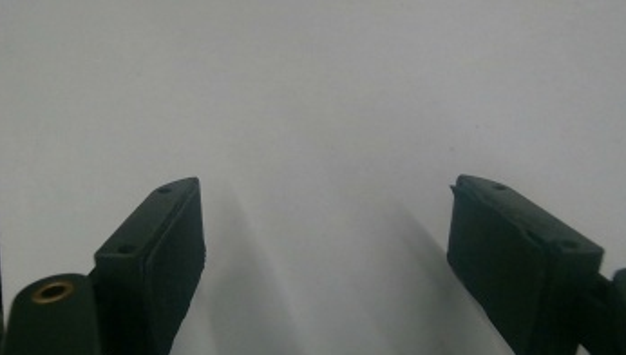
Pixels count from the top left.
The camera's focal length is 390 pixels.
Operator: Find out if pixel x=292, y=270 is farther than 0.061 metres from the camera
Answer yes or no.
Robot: Yes.
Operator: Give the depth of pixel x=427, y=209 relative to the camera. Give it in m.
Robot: 0.122
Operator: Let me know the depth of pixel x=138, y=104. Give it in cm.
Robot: 15.0
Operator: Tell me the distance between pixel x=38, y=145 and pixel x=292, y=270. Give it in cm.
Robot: 10.7
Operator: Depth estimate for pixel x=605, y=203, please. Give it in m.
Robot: 0.120
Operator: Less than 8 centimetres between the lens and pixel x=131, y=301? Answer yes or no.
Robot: Yes.
